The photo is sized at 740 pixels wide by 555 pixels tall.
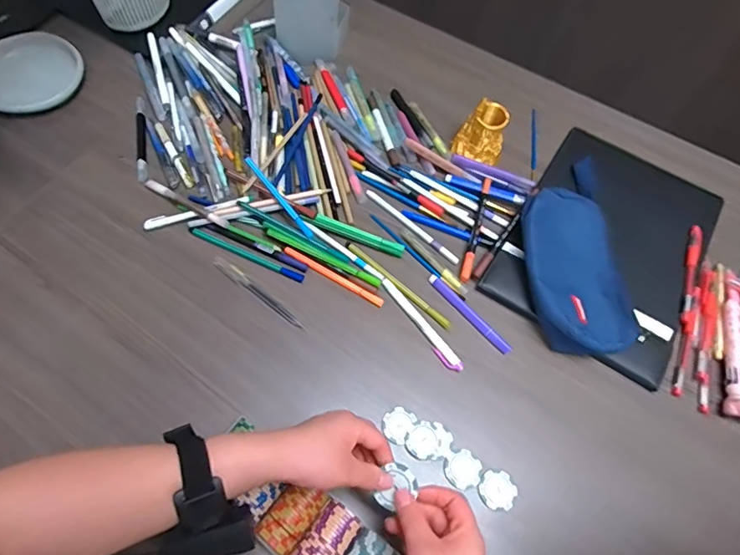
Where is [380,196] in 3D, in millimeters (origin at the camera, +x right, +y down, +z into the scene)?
(13, -110, 670)

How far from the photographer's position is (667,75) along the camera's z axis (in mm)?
1571

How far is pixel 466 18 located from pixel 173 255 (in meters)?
1.524

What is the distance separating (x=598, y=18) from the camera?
160.5 centimetres

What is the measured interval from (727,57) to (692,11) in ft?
0.532

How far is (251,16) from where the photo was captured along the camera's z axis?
2.768ft

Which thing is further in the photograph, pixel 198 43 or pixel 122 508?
pixel 198 43

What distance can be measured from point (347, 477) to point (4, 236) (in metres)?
0.535

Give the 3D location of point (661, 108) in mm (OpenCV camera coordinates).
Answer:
(916, -535, 1613)

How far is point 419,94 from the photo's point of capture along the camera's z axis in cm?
84.2

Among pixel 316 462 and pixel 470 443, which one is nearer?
pixel 316 462

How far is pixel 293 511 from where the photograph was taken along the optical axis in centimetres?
45.8

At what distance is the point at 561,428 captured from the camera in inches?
21.71

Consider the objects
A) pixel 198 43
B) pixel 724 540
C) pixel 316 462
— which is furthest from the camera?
pixel 198 43

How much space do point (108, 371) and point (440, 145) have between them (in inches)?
20.93

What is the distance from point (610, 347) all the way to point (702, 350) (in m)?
0.126

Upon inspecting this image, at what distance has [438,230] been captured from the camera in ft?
2.147

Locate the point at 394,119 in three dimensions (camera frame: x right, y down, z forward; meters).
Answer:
(0.035, -0.237, 0.738)

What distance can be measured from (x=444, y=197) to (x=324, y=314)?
0.780 ft

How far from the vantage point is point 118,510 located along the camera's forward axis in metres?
0.317

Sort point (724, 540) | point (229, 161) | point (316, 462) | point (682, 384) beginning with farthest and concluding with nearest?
1. point (229, 161)
2. point (682, 384)
3. point (724, 540)
4. point (316, 462)

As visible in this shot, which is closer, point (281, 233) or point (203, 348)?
point (203, 348)

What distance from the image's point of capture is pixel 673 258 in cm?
66.5
